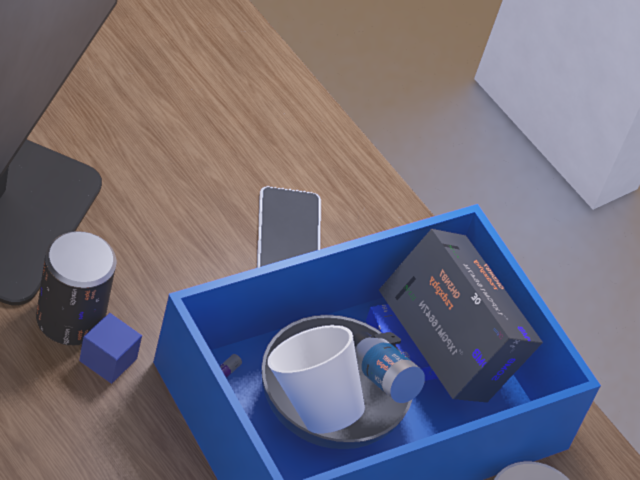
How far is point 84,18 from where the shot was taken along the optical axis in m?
2.373

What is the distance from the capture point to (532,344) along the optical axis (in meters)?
2.257

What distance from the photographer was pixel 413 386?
220.5cm

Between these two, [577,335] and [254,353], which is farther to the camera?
[577,335]

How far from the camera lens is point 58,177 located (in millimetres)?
2414

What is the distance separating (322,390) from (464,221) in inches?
12.14

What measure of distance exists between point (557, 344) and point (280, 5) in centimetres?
179.1

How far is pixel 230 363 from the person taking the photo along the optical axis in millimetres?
2288

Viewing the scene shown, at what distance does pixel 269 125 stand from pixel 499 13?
133.1 centimetres

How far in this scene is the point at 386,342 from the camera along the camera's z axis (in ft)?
7.331

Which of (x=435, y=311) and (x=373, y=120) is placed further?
(x=373, y=120)

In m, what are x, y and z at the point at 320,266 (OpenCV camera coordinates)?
(0.001, 0.028, 2.286)

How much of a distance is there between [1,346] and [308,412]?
0.342 metres

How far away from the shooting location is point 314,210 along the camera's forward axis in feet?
8.071

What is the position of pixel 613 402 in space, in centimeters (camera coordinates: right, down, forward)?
(48.2, 26.7, 351.2)

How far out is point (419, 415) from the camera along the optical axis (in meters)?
2.311

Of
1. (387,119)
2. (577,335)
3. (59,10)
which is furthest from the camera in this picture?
(387,119)
